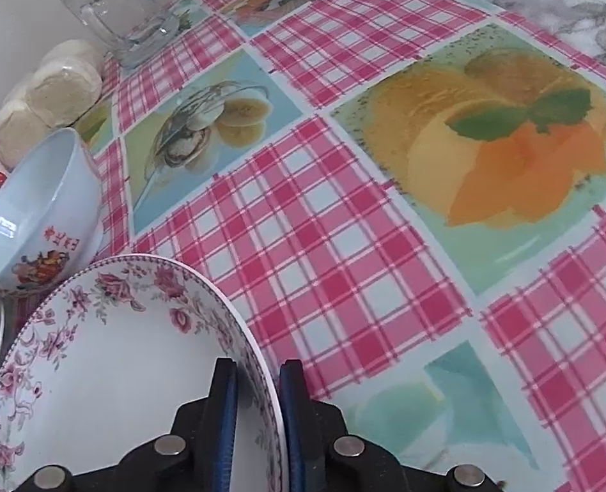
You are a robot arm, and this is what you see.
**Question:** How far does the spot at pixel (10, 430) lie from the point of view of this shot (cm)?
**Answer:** 14.8 centimetres

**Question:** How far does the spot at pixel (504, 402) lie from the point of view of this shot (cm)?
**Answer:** 9.7 centimetres

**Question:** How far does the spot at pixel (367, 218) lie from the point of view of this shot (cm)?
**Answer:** 15.0 centimetres

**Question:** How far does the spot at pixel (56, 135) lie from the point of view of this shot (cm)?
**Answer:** 21.3 centimetres

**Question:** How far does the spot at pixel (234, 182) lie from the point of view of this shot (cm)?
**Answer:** 19.1 centimetres

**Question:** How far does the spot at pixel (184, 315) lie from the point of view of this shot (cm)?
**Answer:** 14.7 centimetres

